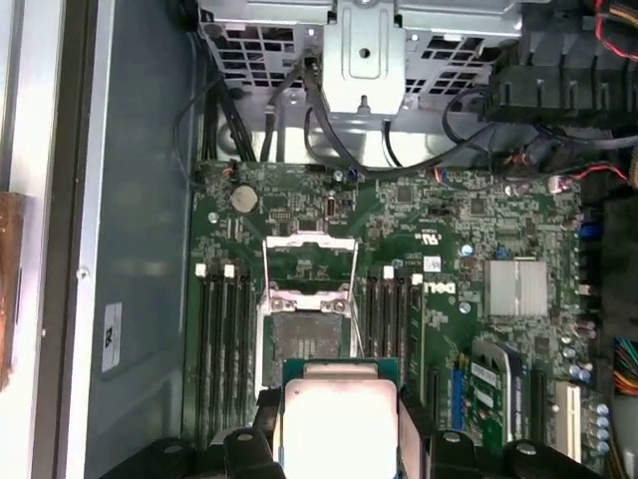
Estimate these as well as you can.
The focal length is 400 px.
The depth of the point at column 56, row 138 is 15 centimetres.
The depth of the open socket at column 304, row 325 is 30 centimetres.
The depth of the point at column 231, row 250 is 30 centimetres.
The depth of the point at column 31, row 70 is 33 centimetres.
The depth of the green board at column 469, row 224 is 31 centimetres.
